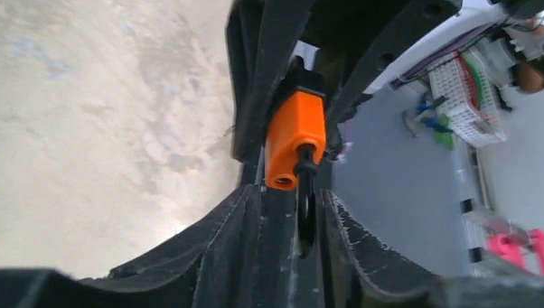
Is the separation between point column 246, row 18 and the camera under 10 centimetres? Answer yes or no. no
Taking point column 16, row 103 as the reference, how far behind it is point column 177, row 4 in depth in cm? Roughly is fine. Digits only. 19
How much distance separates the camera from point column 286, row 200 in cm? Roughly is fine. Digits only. 56
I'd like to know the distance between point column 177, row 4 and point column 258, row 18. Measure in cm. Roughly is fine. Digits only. 46
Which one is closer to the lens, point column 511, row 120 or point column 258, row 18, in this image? point column 258, row 18
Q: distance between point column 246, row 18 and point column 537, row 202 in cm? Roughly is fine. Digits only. 270
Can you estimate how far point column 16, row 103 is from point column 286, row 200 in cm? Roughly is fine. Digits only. 34
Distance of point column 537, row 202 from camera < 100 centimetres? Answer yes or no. no
